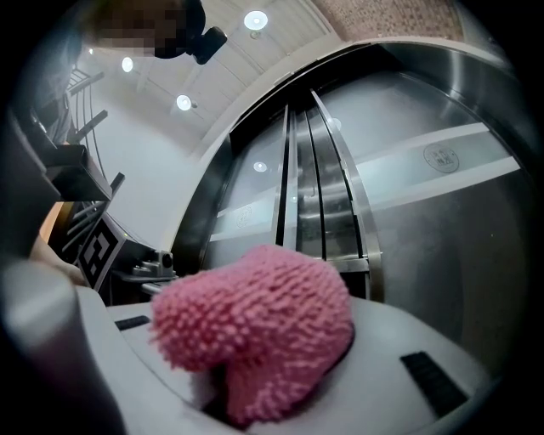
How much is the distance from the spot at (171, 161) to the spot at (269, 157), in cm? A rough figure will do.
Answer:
That's roughly 444 cm.
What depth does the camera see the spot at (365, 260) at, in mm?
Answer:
About 198 mm from the camera.
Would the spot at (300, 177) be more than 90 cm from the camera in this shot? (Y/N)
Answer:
N
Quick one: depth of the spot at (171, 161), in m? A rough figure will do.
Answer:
It's roughly 3.42 m from the lens.
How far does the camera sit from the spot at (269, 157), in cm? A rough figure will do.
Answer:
I'd say 83 cm.
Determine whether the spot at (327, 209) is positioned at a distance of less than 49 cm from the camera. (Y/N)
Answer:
Y
